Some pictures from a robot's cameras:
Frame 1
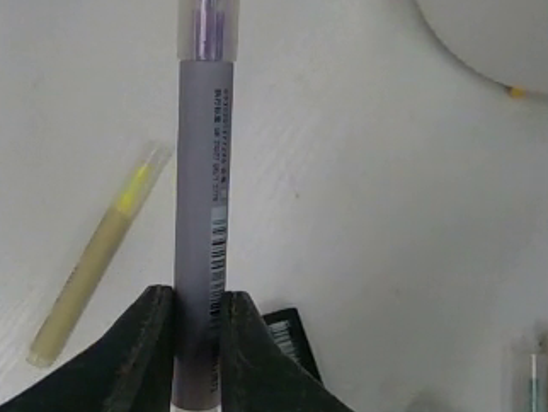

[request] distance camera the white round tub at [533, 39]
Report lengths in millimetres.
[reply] approximately 300mm
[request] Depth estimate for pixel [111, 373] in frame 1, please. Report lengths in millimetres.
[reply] approximately 92mm
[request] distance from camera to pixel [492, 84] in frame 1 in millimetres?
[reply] approximately 365mm
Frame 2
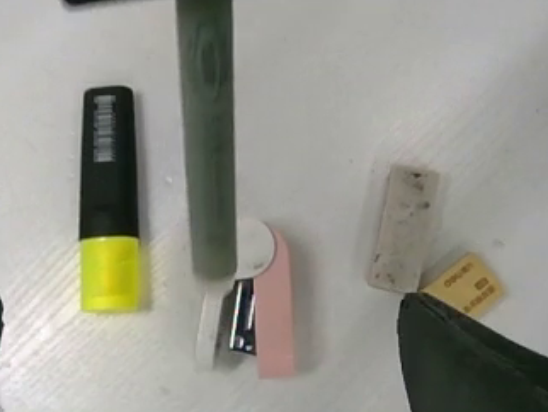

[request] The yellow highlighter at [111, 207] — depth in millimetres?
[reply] approximately 291mm
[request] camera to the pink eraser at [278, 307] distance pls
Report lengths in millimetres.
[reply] approximately 271mm
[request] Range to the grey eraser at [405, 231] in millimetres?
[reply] approximately 287mm
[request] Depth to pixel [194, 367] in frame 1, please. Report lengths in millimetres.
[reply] approximately 138mm
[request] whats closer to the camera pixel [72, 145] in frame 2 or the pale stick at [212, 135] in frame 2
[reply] the pale stick at [212, 135] in frame 2
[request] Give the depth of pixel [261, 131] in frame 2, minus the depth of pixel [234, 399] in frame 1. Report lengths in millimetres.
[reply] 225mm
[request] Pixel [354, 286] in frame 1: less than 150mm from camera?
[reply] no
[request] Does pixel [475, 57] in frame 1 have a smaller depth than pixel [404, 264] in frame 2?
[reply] no
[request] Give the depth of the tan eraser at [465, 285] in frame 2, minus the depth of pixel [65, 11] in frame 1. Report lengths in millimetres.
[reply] -54mm
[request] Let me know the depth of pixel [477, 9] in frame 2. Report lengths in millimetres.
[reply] approximately 317mm
